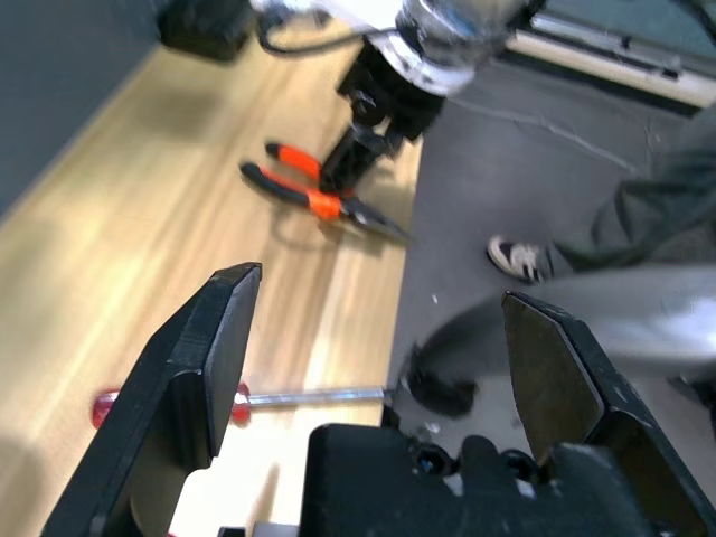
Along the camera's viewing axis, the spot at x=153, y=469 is 7.1 centimeters out.
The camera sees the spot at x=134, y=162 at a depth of 38.8 centimeters.
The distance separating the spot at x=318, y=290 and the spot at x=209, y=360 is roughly 25.7 centimeters.
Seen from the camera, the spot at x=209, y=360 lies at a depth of 8.3 centimeters.
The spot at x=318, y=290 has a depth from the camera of 34.0 centimeters.
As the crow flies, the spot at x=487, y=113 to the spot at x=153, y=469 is 170.0 centimeters.
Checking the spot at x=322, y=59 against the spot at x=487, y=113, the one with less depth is the spot at x=322, y=59.
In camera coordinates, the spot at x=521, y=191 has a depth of 137.9 centimeters.
